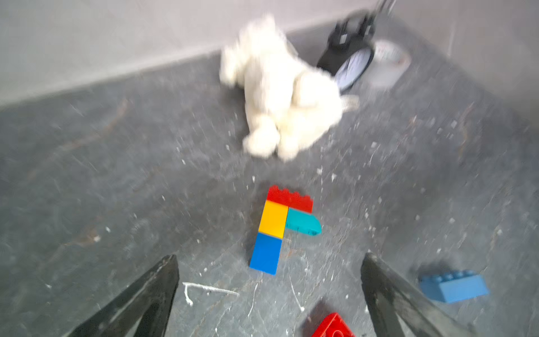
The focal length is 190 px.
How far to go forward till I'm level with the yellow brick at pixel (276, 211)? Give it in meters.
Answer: 0.132 m
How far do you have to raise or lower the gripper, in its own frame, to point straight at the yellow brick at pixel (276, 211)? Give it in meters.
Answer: 0.080 m down
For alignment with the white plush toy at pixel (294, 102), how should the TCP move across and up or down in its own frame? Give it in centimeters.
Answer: 3.4 cm right / 4.1 cm up
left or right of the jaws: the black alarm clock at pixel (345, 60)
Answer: right
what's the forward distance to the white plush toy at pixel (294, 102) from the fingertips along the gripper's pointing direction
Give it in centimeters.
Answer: 19.0 cm
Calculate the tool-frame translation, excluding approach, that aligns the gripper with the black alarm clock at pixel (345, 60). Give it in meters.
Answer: 0.128 m right / 0.086 m up
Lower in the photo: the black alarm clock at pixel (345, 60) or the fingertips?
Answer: the fingertips
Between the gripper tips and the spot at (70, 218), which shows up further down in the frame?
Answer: the gripper tips
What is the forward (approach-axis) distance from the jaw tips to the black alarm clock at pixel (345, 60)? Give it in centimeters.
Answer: 28.9 cm
